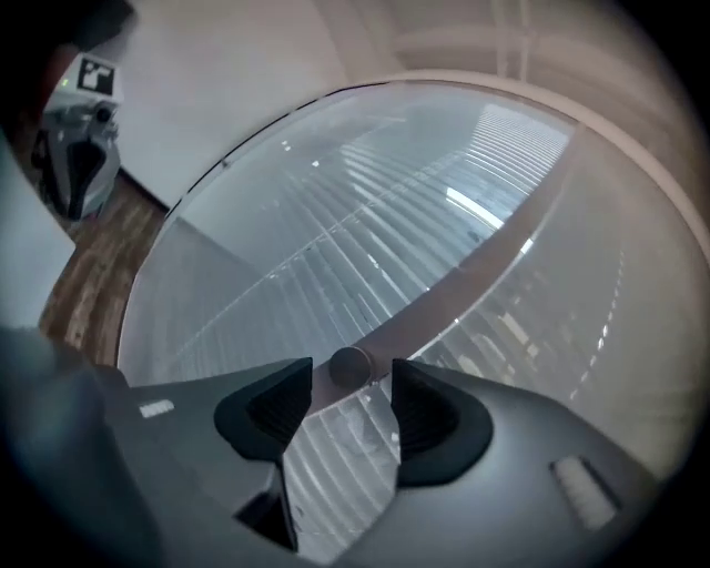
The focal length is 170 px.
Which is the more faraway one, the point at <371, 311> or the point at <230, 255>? the point at <230, 255>
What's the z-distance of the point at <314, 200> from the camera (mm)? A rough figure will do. roughly 268 millimeters
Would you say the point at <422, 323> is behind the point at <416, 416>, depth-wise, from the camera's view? yes
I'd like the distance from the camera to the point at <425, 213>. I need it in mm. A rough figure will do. roughly 184 millimeters
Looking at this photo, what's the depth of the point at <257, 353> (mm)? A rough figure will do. roughly 173 millimeters
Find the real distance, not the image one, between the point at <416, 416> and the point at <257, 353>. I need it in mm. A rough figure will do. roughly 179 millimeters
